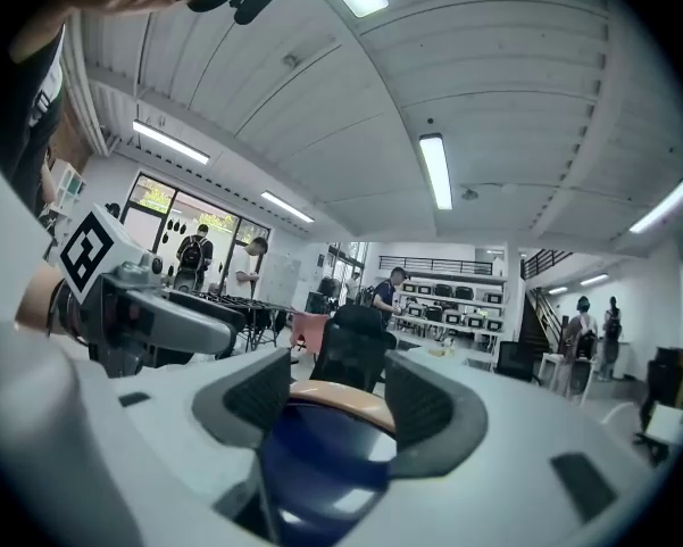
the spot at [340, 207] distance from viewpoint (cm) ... 321.4
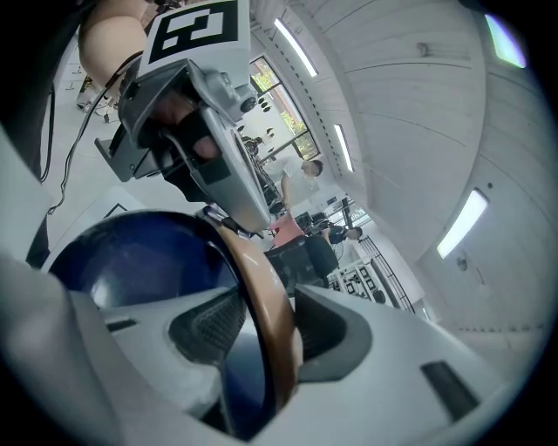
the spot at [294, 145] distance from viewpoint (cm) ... 382.9
